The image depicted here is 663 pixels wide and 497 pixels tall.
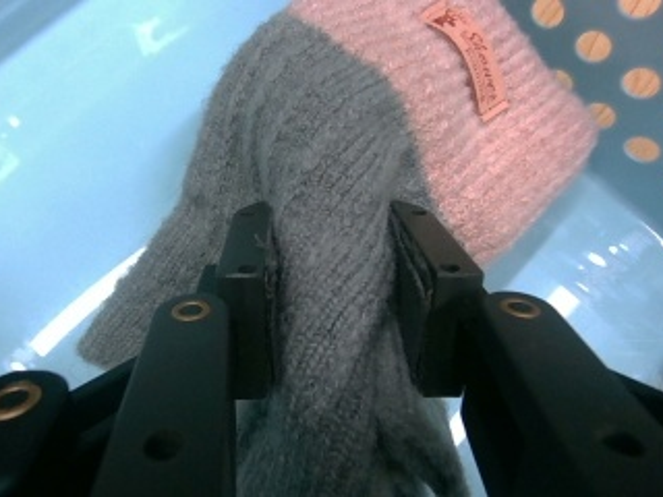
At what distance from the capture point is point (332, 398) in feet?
0.28

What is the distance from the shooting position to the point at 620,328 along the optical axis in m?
0.15

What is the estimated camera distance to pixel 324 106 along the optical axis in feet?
0.33

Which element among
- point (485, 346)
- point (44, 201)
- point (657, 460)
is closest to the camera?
point (657, 460)

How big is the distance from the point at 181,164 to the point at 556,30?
4.58 inches

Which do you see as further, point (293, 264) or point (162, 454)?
point (293, 264)

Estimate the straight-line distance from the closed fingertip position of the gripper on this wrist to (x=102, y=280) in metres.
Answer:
0.08

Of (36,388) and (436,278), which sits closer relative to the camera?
(36,388)

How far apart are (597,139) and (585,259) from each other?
0.04 m

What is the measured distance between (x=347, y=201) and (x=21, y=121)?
0.411 feet

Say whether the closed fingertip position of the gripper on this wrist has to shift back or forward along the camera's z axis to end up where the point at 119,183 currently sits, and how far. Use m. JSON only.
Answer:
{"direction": "forward", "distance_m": 0.033}

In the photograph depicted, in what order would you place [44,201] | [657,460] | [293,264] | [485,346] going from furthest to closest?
[44,201], [293,264], [485,346], [657,460]

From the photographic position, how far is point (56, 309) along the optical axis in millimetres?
134

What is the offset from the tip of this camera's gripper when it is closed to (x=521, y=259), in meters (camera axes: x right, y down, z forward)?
(0.059, 0.002, 0.038)

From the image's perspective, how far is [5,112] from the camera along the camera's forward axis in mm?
147

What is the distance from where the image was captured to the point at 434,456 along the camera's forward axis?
8.7 centimetres

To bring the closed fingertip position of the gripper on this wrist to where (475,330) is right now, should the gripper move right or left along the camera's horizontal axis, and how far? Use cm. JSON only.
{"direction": "right", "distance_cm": 2.1}

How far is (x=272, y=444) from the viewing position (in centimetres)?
8.9

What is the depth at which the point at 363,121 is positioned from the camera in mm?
100

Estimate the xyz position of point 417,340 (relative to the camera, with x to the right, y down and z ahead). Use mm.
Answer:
(16, 17, 83)

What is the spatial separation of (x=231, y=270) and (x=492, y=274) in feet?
0.32

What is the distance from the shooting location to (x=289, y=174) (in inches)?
3.85

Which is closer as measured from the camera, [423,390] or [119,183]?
[423,390]

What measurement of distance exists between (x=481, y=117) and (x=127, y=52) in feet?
0.41

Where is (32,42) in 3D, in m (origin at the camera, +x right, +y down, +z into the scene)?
(-0.107, -0.074, 0.153)

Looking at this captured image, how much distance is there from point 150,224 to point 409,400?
99 millimetres

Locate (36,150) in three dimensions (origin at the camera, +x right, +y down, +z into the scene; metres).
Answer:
(-0.100, -0.033, 0.145)
